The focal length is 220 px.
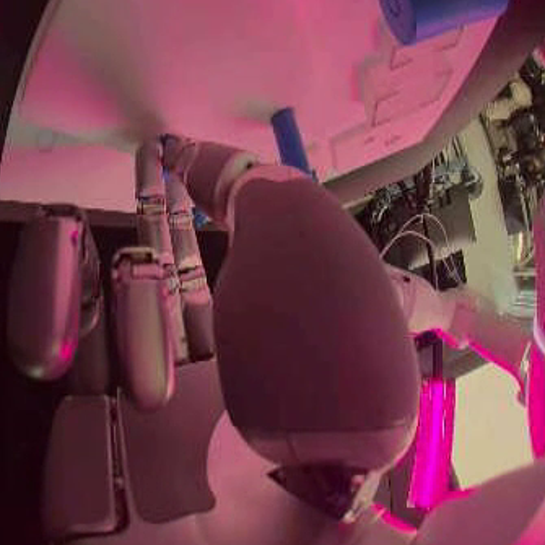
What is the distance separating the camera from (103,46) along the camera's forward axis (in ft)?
0.154

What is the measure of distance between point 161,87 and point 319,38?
0.083 metres

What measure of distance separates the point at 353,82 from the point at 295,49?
0.200ft

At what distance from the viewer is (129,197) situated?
0.179m

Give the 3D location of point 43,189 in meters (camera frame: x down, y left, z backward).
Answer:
(-0.046, 0.177, -0.102)

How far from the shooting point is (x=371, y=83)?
0.400ft

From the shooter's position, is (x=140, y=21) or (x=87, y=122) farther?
(x=87, y=122)

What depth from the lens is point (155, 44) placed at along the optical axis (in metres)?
0.059

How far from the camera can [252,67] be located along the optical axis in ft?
0.300

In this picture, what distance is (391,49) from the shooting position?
9.1 centimetres

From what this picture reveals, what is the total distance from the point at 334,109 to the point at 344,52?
0.055m

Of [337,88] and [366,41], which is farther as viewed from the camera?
[337,88]

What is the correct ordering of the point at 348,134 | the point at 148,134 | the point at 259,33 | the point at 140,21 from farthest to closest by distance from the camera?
the point at 348,134, the point at 148,134, the point at 259,33, the point at 140,21

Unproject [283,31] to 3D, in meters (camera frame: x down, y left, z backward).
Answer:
(-0.087, -0.010, -0.076)

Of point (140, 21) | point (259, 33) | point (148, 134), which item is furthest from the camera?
point (148, 134)

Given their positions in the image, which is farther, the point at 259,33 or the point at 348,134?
the point at 348,134

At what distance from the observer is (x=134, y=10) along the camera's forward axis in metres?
0.042

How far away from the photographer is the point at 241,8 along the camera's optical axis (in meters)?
0.060

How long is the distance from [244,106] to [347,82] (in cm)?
7.4

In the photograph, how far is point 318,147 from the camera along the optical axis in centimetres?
20.9

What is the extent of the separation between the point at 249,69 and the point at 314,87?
5.1cm

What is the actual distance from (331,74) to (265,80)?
4.4 centimetres

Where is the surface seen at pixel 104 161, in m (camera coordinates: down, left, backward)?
(-0.059, 0.114, -0.112)
